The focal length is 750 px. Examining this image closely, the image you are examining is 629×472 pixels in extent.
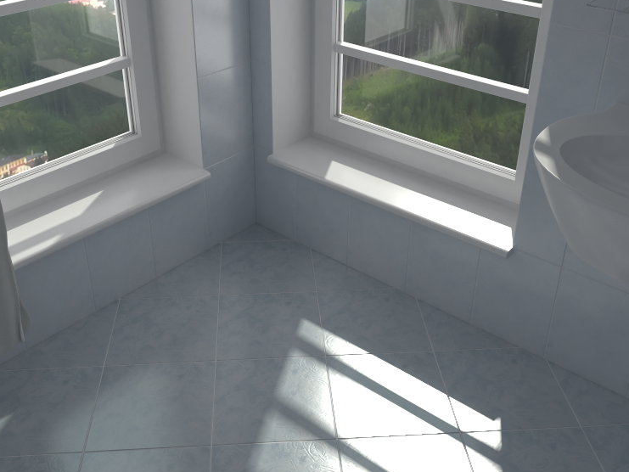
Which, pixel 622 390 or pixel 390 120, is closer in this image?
pixel 622 390

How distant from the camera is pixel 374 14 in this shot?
2.46 metres

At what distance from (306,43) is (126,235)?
36.4 inches

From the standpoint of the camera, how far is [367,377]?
224 cm

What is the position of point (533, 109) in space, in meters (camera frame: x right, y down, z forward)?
(0.64, -0.37, 2.21)

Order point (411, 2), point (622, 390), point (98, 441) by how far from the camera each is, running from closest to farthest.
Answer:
1. point (98, 441)
2. point (622, 390)
3. point (411, 2)

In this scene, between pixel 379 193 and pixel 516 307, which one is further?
pixel 379 193

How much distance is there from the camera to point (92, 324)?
2.43 m

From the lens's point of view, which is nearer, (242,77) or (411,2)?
(411,2)

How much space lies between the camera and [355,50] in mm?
2564

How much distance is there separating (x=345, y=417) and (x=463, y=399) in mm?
345

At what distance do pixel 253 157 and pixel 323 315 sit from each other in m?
0.70

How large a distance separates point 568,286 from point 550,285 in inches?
2.2

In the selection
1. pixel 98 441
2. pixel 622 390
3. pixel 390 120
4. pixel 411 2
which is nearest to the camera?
pixel 98 441

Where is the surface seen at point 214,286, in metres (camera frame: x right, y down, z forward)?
(-0.35, 0.17, 2.61)

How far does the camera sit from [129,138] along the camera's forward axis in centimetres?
258

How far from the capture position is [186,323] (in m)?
2.44

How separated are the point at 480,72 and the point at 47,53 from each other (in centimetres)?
131

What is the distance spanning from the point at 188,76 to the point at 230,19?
0.24 meters

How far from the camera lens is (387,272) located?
8.54 feet

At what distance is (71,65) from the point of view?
231 centimetres

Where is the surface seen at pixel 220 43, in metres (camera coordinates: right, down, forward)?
(-0.31, -0.64, 2.49)

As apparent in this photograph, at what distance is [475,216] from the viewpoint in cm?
238
